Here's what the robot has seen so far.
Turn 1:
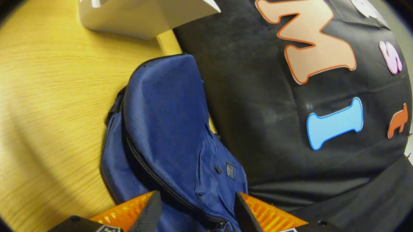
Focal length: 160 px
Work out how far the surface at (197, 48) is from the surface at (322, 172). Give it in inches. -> about 33.0 inches
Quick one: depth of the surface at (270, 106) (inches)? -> about 21.8 inches
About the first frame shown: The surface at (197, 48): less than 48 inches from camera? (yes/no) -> yes
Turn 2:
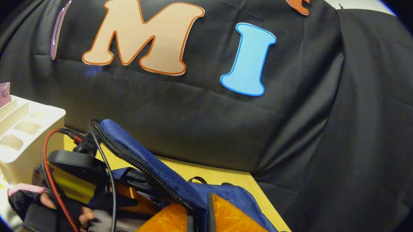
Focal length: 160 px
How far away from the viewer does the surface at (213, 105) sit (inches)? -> about 22.0 inches
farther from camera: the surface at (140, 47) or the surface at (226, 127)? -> the surface at (226, 127)
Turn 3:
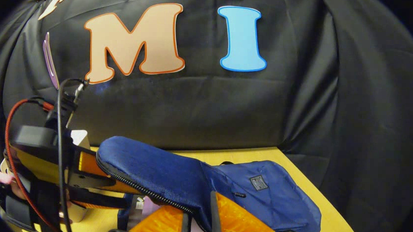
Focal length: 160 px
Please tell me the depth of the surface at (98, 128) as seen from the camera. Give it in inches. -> about 22.5 inches
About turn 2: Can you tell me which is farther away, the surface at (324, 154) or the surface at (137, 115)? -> the surface at (324, 154)
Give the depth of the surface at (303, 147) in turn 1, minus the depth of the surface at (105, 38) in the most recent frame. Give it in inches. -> 4.9 inches
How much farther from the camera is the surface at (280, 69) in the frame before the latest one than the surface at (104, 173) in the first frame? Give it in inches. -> 17.3 inches
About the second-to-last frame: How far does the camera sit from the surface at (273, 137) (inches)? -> about 24.6 inches
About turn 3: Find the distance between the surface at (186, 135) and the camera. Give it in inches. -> about 24.0 inches
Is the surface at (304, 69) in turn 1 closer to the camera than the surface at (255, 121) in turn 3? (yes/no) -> yes
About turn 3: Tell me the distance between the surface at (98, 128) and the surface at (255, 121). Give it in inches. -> about 26.2 inches
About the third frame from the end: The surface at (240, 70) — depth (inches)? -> about 21.6 inches
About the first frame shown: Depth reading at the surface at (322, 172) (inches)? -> about 21.9 inches
